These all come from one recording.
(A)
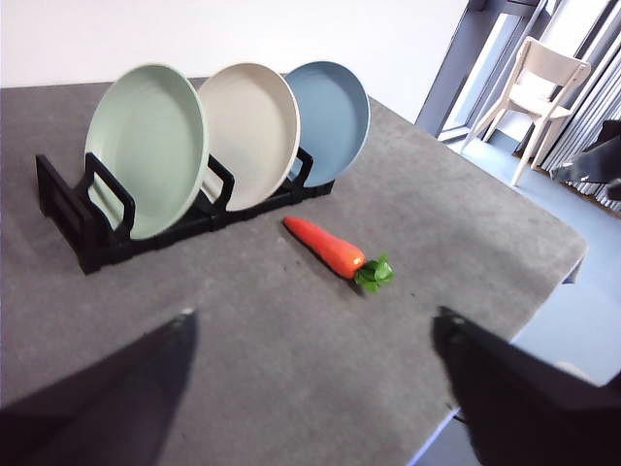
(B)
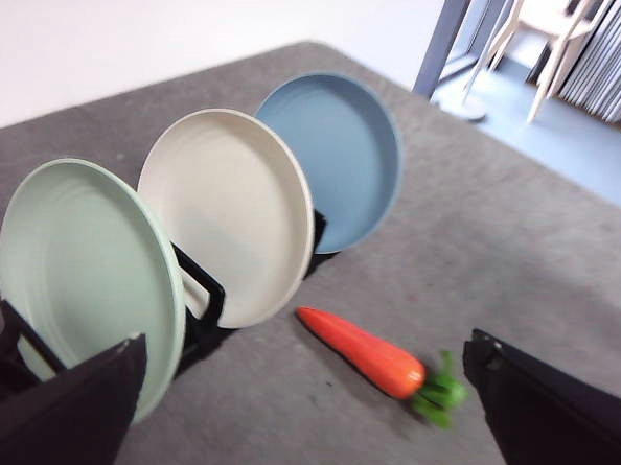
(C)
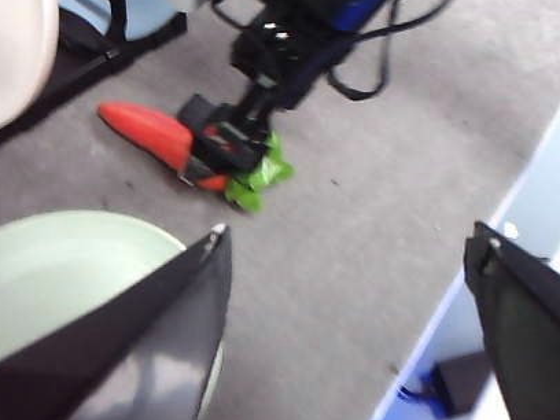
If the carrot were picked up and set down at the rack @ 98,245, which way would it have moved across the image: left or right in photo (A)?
left

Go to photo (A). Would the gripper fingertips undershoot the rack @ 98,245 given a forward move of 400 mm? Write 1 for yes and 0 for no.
0

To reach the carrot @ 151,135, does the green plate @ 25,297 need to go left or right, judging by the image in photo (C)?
right

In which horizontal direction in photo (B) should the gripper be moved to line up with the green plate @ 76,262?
left

